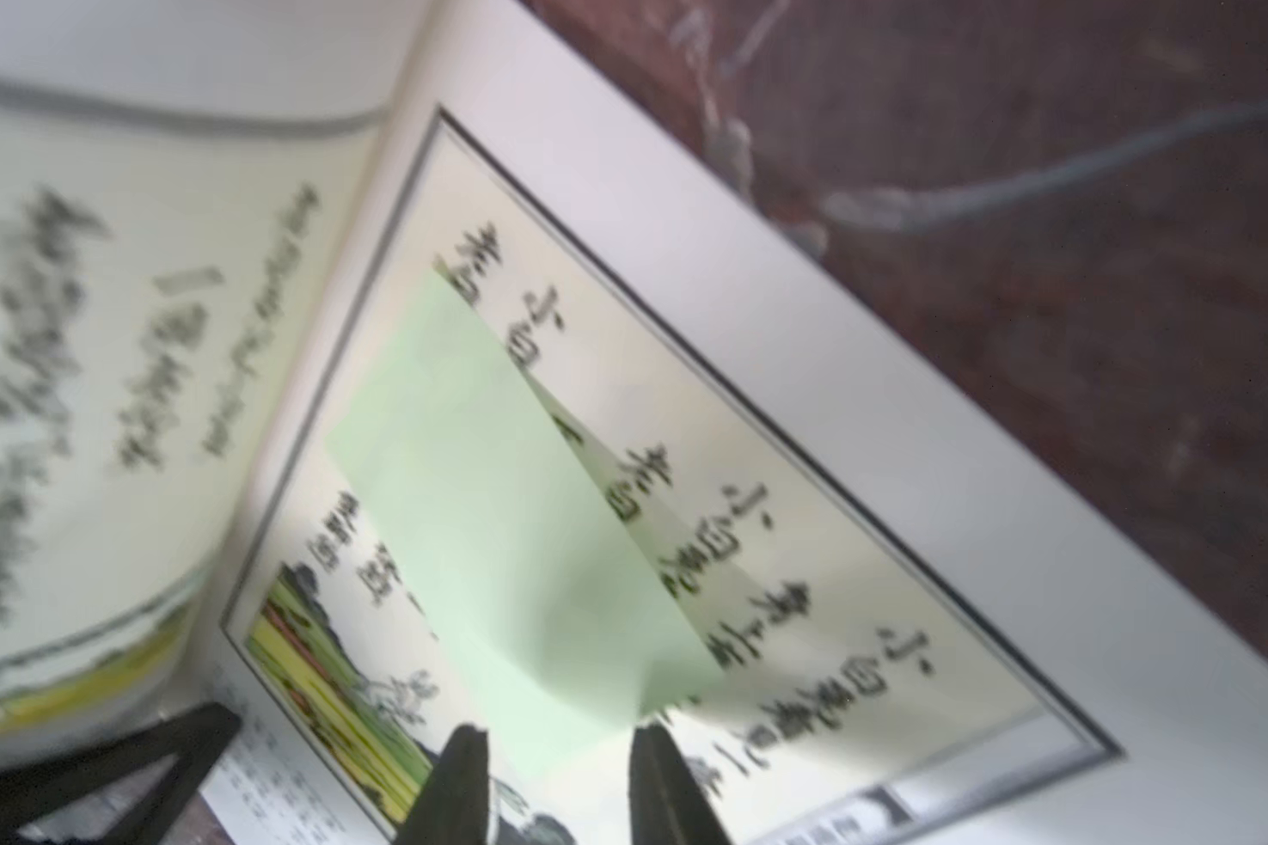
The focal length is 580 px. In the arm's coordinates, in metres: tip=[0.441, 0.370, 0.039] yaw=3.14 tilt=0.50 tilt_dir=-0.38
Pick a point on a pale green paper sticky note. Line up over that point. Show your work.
Pale green paper sticky note: at (573, 645)
Spot straight below the gripper: (603, 683)
Error right in the image ≈ -0.006 m
Error up in the image ≈ 0.006 m
Image right, in the arm's axes = (cos(yaw), sin(yaw)) = (cos(3.14), sin(3.14)) = (-1.000, 0.002)
Image up, in the arm's axes = (-sin(yaw), cos(yaw)) = (-0.002, -1.000)
Move = error right * image right + error up * image up = -0.006 * (-1.000, 0.002) + 0.006 * (-0.002, -1.000) = (0.006, -0.006) m
Target = tip + move = (0.441, 0.370) + (0.006, -0.006) = (0.447, 0.364) m
Length of the move = sqrt(0.006^2 + (-0.006)^2) = 0.008 m
Lined up before moving (within 0.02 m)? 0.008 < 0.02, so yes
